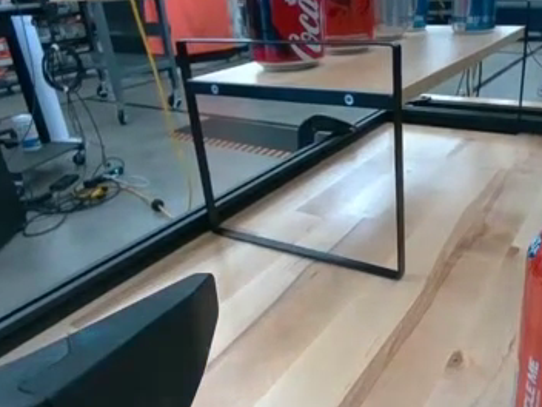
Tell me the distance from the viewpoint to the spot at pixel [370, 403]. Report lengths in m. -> Maybe 0.28 m.
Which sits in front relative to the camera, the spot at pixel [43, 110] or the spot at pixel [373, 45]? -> Pretty sure it's the spot at pixel [373, 45].
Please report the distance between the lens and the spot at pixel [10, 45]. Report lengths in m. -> That's 3.43 m.
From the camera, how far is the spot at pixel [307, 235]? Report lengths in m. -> Its depth is about 0.48 m.
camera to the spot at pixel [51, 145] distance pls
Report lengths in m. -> I'd say 3.55 m.
